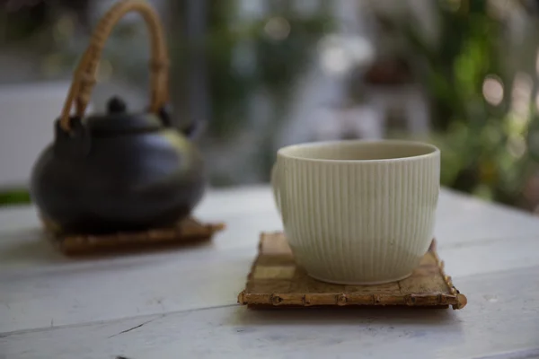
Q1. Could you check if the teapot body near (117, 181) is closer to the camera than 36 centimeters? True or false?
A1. False

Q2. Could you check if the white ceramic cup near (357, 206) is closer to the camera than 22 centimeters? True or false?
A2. False

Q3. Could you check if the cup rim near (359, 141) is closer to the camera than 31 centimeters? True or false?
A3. False

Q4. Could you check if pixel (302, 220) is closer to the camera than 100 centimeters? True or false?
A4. True

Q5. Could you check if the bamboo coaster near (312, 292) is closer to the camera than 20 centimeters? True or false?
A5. False

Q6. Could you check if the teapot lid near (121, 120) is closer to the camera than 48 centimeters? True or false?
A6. False

